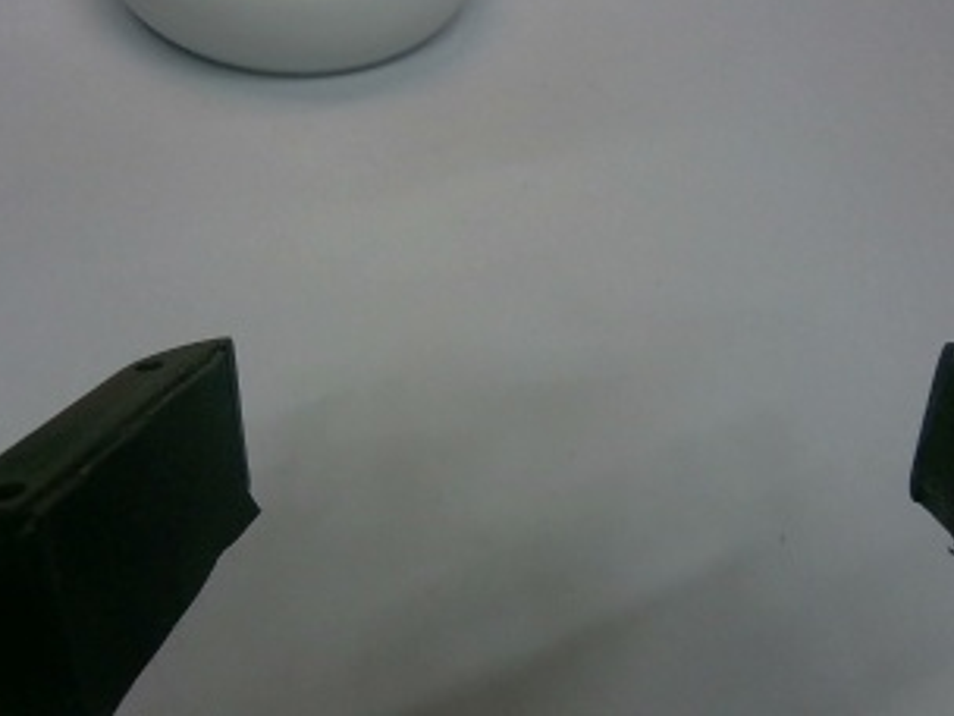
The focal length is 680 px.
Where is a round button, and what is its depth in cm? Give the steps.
Position in the image: (262, 17)
Opposite edges: (139, 17), (450, 17)
Span in the image = 450 - 139 = 311 px
True span ≈ 9.2 cm
Depth = focal length · true span / span in the image = 680 · 9.2 / 311 = 20.1 cm
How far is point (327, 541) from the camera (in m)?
0.134
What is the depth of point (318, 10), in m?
0.191
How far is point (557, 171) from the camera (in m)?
0.199
